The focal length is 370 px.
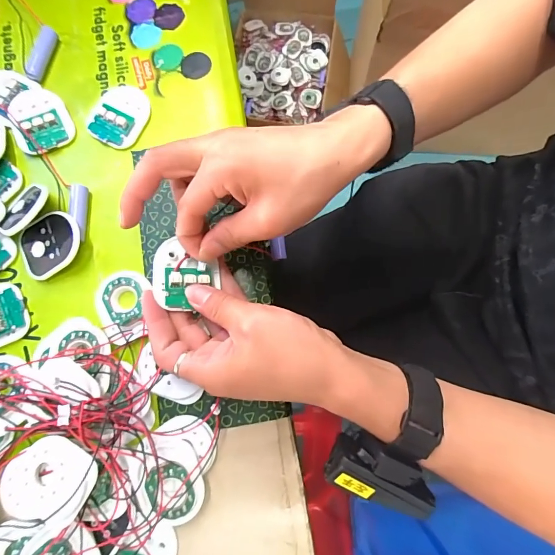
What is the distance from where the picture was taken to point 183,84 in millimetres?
343

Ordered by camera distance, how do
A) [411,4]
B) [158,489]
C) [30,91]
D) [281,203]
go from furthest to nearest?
[411,4] → [30,91] → [158,489] → [281,203]

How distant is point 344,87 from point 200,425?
1.085m

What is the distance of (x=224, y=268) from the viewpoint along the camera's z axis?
0.291 metres

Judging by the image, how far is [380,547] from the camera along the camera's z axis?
0.381m

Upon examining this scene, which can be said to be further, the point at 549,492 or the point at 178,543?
the point at 178,543

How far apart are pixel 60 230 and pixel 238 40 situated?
42.80 inches

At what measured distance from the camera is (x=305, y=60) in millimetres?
1078

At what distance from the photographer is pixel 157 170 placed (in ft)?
0.792

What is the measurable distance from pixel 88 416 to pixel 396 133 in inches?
11.58

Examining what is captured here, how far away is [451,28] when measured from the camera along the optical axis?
293 mm

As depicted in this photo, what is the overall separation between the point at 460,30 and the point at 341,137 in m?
0.150

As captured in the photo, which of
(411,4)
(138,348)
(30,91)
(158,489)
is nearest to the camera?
(158,489)

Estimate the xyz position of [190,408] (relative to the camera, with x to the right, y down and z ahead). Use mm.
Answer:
(-69, 103, 290)

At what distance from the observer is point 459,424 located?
9.28 inches

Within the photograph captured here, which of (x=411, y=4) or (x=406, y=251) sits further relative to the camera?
(x=411, y=4)

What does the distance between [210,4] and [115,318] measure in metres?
0.308

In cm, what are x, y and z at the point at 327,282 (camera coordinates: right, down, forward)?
(5.7, 0.5, 41.9)

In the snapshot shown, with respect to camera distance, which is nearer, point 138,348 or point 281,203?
point 281,203

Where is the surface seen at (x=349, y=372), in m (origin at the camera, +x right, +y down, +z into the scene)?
(0.045, 0.059, 0.230)

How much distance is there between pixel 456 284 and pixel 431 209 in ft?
0.279

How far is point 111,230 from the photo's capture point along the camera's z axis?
1.050ft

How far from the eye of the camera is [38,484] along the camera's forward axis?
0.835 feet
